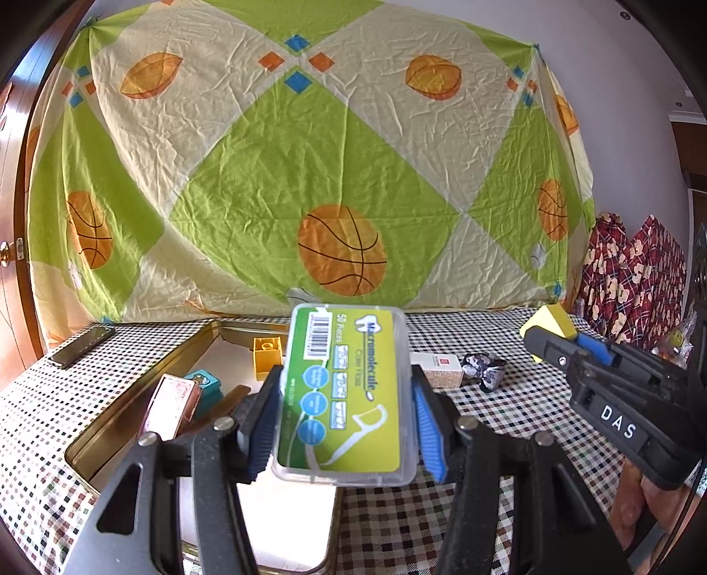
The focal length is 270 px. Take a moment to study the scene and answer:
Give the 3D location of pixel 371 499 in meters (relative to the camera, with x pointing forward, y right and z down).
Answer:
(0.158, 0.019, 0.143)

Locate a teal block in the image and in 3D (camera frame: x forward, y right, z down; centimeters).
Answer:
(206, 383), at (22.9, -13.5, 7.8)

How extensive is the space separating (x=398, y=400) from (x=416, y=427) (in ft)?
0.043

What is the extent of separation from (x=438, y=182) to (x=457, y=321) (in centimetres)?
27.1

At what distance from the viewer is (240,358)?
0.329m

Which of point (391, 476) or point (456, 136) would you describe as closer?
point (391, 476)

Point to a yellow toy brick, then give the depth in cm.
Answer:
(266, 352), 28.1 cm

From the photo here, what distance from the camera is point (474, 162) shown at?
17.59 inches

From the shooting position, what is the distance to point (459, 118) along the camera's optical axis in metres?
0.416

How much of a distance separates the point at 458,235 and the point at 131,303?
65.1 cm

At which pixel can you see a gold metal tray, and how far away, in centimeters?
(133, 398), 17.6 centimeters

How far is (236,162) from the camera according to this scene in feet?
1.217

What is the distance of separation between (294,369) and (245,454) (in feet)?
0.133

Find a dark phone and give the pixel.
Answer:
(82, 345)

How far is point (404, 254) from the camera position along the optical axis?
0.475 metres

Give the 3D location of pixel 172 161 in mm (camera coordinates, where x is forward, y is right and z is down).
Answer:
(343, -293, -239)

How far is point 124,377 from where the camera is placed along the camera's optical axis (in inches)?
10.47

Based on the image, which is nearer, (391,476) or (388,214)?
(391,476)

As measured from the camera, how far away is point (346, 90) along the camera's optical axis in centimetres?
36.7

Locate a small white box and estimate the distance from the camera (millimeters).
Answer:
[435, 367], 299 millimeters

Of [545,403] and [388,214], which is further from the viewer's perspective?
[388,214]

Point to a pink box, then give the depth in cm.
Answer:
[170,405], 18.1 cm

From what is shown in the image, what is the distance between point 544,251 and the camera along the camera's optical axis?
0.533 m
